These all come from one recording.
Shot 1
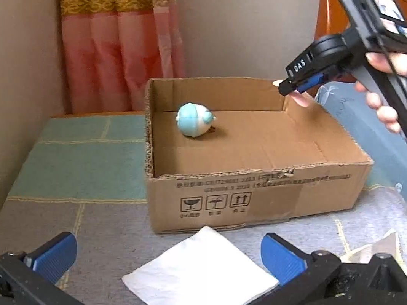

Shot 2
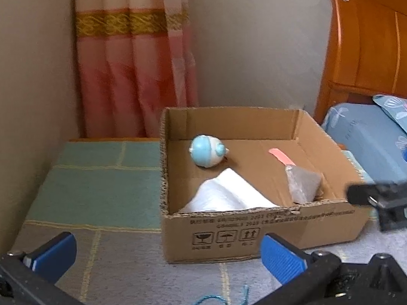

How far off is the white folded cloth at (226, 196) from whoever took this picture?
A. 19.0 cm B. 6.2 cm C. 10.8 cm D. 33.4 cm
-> D
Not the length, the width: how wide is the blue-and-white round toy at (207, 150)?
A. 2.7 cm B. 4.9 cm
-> B
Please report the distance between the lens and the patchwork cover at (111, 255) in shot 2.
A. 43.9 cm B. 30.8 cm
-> B
